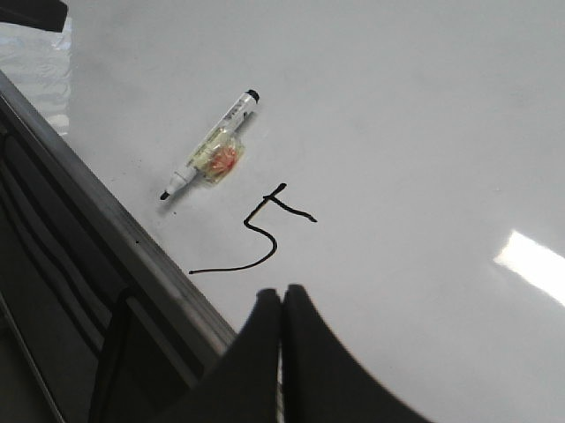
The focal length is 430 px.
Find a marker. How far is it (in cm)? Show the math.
Position in the image: (216, 154)
Edge pixels: (203, 141), (232, 166)
Apparent span = √((232 − 203)² + (166 − 141)²) = 38 px
Real span ≈ 3.5 cm
Distance = focal length × real span ÷ apparent span = 430 × 3.5 ÷ 38 = 39.6 cm
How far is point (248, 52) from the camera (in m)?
0.468
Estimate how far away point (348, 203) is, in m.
0.344
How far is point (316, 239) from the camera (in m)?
0.337
